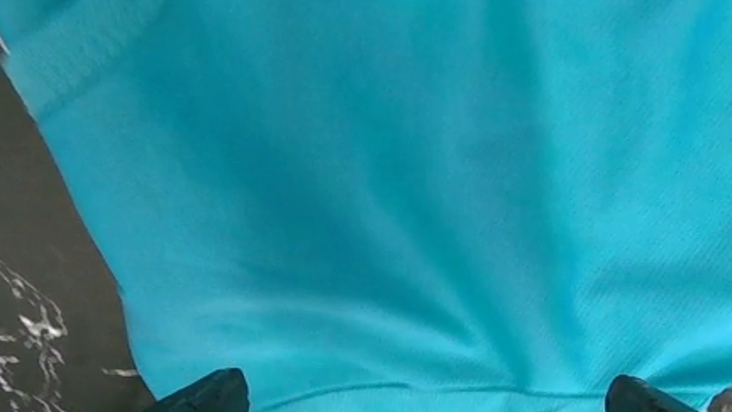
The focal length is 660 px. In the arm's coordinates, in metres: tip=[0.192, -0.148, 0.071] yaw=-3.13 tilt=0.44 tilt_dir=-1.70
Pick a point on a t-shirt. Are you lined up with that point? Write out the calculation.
T-shirt: at (439, 160)
Spot straight below the gripper: (418, 284)
Gap right in the image: about 0.005 m
Gap up in the image: about 0.038 m
Image right, in the arm's axes = (cos(yaw), sin(yaw)) = (cos(-3.13), sin(-3.13)) = (-1.000, -0.012)
Image up, in the arm's axes = (-sin(yaw), cos(yaw)) = (0.012, -1.000)
Move = gap right * image right + gap up * image up = 0.005 * (-1.000, -0.012) + 0.038 * (0.012, -1.000) = (-0.005, -0.038) m
Target = tip + move = (0.192, -0.148) + (-0.005, -0.038) = (0.187, -0.186) m
Length of the move = sqrt((-0.005)^2 + (-0.038)^2) = 0.038 m
Lined up (within 0.02 m)? 0.038 >= 0.02, so no
